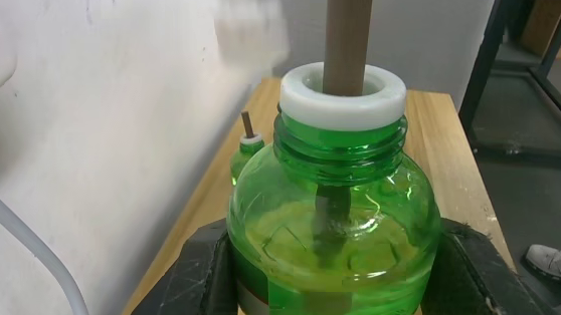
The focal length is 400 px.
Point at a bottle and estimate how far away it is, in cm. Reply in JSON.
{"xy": [335, 220], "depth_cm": 7.1}
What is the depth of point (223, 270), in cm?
7.6
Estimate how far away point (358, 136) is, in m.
0.065
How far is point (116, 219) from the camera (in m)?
0.304
